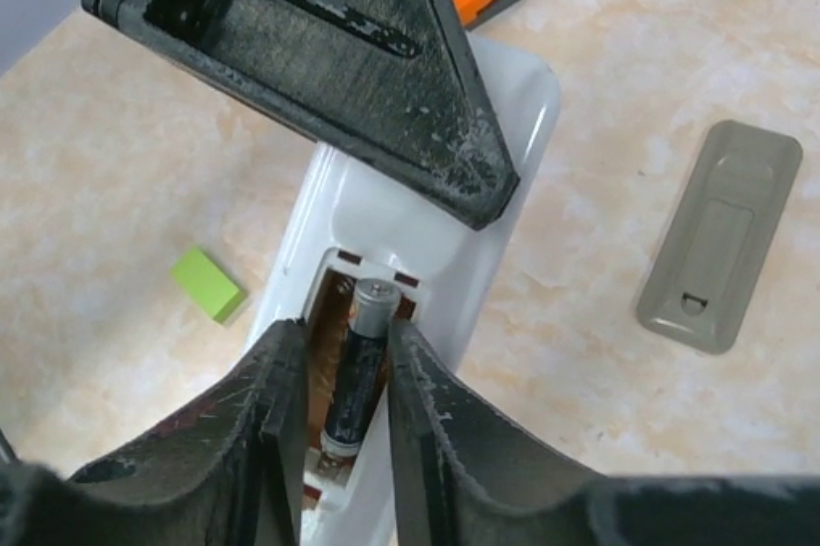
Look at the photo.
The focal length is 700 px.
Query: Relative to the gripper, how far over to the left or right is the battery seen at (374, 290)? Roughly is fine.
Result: Right 6 millimetres.
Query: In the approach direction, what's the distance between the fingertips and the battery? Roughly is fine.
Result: 6 millimetres.
